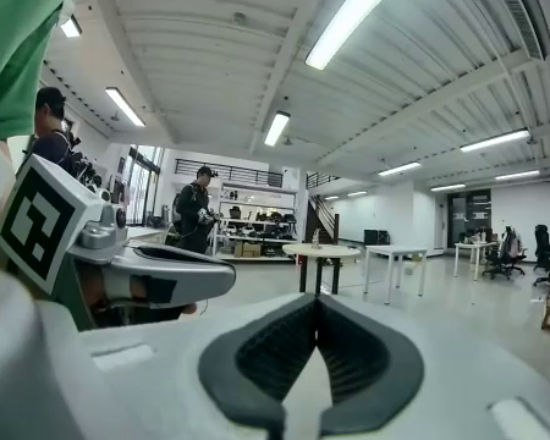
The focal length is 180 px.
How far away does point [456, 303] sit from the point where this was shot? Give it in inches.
Estimated at 66.7 in.
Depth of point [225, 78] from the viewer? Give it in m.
It's about 2.154 m away.
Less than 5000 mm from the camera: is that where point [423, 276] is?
Yes
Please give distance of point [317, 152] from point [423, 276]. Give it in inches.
Just about 144.2 in.
